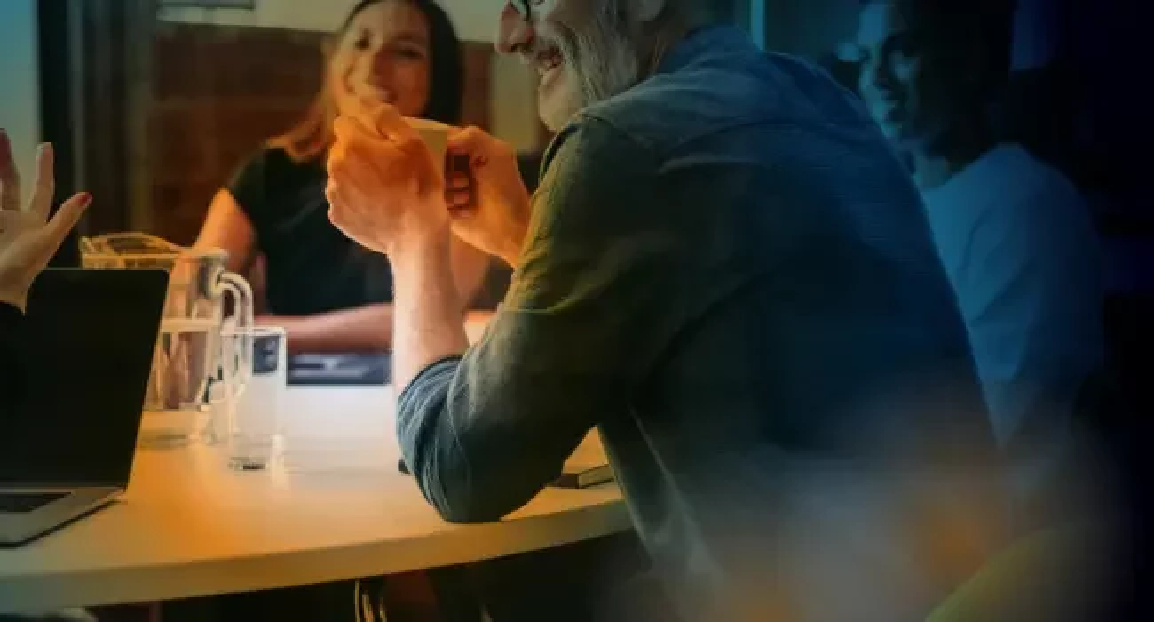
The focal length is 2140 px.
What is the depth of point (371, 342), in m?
2.311
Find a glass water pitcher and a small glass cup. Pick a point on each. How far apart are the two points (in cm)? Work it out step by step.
Glass water pitcher: at (180, 326), depth ≈ 215.0 cm
Small glass cup: at (252, 393), depth ≈ 199.2 cm
Gap in the image plane ≈ 11.5 cm
Depth gap = 215.0 - 199.2 = 15.8 cm
Distance = √(gap in the image plane² + depth gap²) = √(11.5² + 15.8²) = 19.5 cm
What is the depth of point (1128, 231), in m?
1.608
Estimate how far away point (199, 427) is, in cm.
215.7
